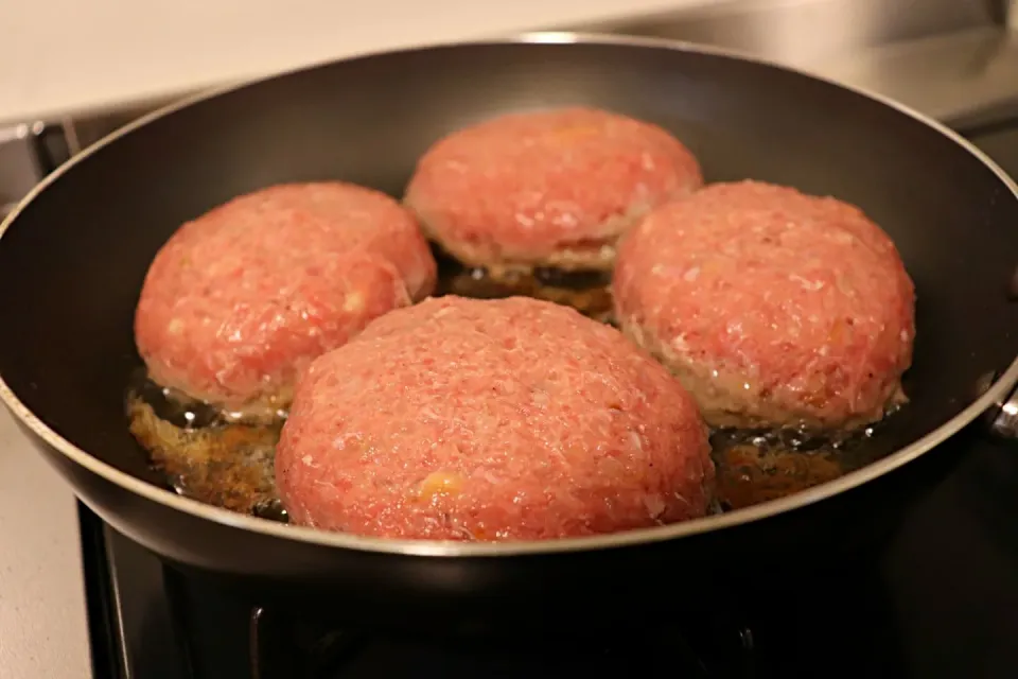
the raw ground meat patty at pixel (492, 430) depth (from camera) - 14.0 in
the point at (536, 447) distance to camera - 13.8 in
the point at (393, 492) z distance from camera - 13.7 in
